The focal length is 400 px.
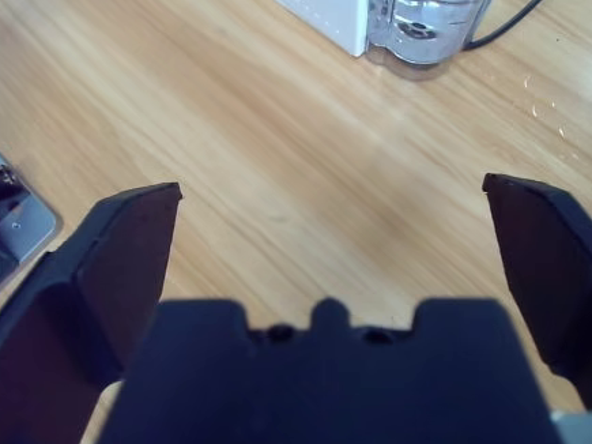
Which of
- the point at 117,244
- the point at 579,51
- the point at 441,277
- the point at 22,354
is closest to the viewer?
the point at 22,354

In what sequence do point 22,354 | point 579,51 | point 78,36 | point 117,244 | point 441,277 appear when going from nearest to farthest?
point 22,354 → point 117,244 → point 441,277 → point 579,51 → point 78,36

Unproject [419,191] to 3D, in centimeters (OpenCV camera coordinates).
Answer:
(10.0, -2.5, 31.8)

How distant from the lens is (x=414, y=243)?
310 millimetres

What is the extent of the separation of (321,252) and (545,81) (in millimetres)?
241

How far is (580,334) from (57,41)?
0.459m

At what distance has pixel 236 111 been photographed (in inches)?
13.86

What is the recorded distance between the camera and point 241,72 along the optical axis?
36.0 cm

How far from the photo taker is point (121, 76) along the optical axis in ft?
1.218

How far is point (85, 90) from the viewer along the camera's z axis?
37.2 centimetres

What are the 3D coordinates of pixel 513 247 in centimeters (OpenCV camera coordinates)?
(5.7, 0.7, 10.1)

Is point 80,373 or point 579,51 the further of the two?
point 579,51

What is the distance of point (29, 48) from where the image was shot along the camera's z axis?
0.389 m

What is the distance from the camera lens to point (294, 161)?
1.102ft

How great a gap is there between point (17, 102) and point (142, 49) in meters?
0.121

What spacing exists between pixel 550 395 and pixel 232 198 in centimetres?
27.4

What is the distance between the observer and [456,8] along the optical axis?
26.2 cm

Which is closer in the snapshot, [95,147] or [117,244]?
[117,244]

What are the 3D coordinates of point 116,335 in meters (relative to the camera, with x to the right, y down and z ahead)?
(-0.036, 0.023, 0.087)

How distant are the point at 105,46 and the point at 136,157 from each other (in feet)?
0.386

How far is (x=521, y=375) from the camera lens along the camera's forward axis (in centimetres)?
4.5

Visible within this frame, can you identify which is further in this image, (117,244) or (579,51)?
(579,51)

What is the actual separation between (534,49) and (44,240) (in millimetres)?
439
